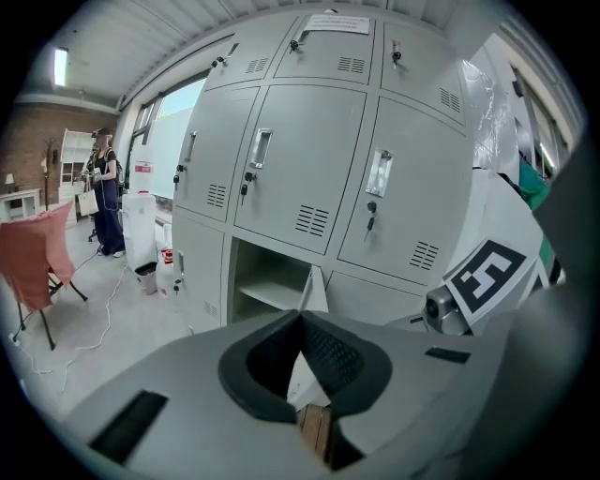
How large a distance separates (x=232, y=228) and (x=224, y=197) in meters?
0.09

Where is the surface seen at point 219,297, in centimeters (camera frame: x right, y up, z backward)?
(-28.4, -21.6, -44.8)

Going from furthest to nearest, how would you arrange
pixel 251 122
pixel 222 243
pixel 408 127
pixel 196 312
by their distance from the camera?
1. pixel 196 312
2. pixel 222 243
3. pixel 251 122
4. pixel 408 127

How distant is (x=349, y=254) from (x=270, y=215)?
8.37 inches

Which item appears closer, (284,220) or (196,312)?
(284,220)

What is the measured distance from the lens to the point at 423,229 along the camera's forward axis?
26.6 cm

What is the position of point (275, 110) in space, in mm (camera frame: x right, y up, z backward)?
(-61, 329, -288)

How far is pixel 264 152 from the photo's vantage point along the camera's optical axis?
31.7 cm

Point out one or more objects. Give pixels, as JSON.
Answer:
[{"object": "open locker door", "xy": [314, 290]}]

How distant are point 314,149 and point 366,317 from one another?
0.45 m

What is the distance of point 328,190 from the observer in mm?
302

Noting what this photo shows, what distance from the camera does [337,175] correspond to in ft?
0.96

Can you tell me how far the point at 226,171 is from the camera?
1.147 feet

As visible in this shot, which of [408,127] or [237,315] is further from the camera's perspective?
[237,315]

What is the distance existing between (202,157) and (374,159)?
48.8 centimetres

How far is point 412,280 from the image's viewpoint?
0.29 meters

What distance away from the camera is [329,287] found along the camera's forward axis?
0.34 meters

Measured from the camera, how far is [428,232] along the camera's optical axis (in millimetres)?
264
